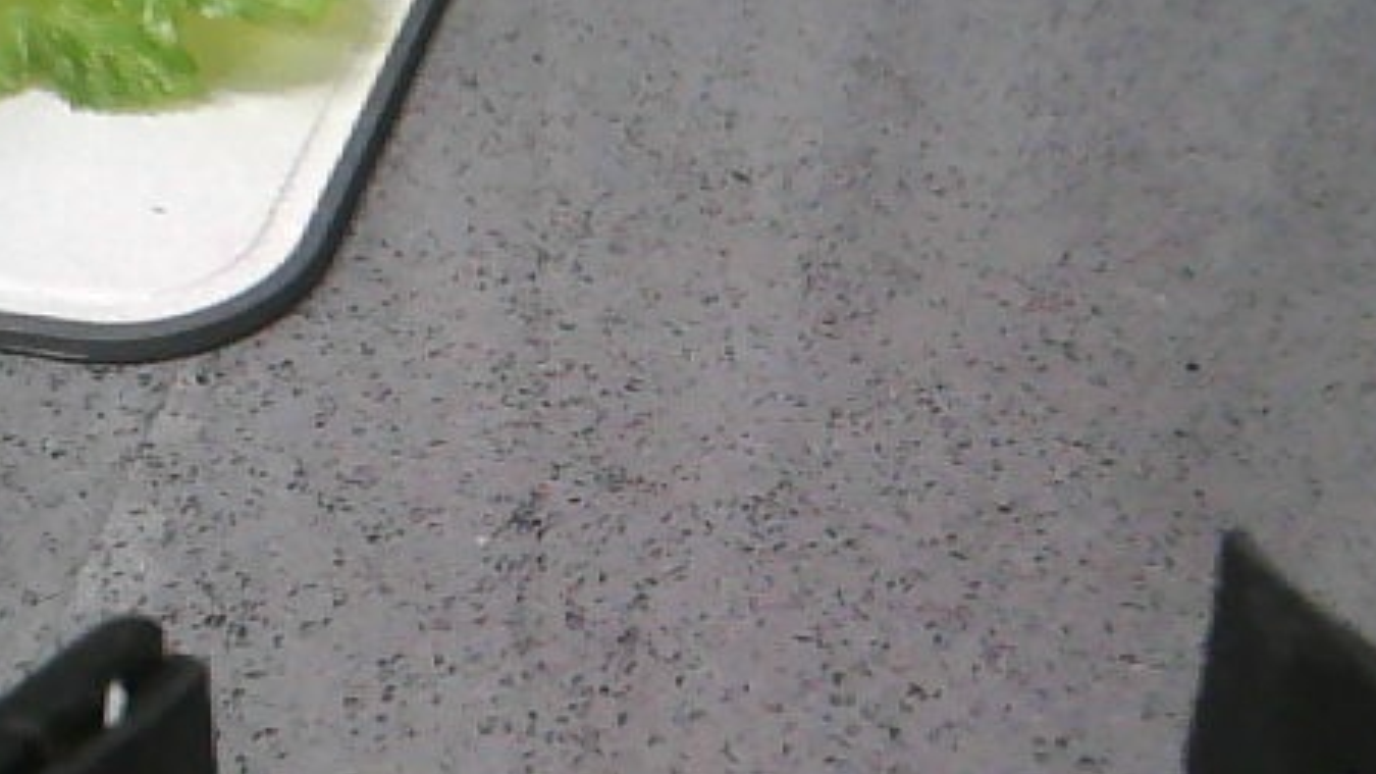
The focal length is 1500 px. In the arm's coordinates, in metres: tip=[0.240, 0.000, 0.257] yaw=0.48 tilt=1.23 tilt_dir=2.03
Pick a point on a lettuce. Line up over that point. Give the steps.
Lettuce: at (87, 7)
Going straight down, the gripper lands: below the picture
Error right in the picture ≈ -0.156 m
Error up in the picture ≈ 0.296 m
Picture right, in the arm's axes = (cos(yaw), sin(yaw)) = (cos(0.48), sin(0.48)) = (0.887, 0.462)
Picture up, in the arm's axes = (-sin(yaw), cos(yaw)) = (-0.462, 0.887)
Move = error right · picture right + error up · picture up = -0.156 · (0.887, 0.462) + 0.296 · (-0.462, 0.887) = (-0.275, 0.190) m
Target = tip + move = (0.240, 0.000) + (-0.275, 0.190) = (-0.035, 0.190) m
Distance to move = √((-0.275)² + 0.190²) = 0.334 m
Already lined up (within 0.02 m)? 0.334 ≥ 0.02, so no
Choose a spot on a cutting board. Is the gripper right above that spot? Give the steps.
Cutting board: at (41, 227)
Going straight down, the gripper lands: below the picture
Error right in the picture ≈ -0.149 m
Error up in the picture ≈ 0.222 m
Picture right, in the arm's axes = (cos(yaw), sin(yaw)) = (cos(0.48), sin(0.48)) = (0.887, 0.462)
Picture up, in the arm's axes = (-sin(yaw), cos(yaw)) = (-0.462, 0.887)
Move = error right · picture right + error up · picture up = -0.149 · (0.887, 0.462) + 0.222 · (-0.462, 0.887) = (-0.235, 0.128) m
Target = tip + move = (0.240, 0.000) + (-0.235, 0.128) = (0.005, 0.128) m
Distance to move = √((-0.235)² + 0.128²) = 0.268 m
Lined up (within 0.02 m)? 0.268 ≥ 0.02, so no
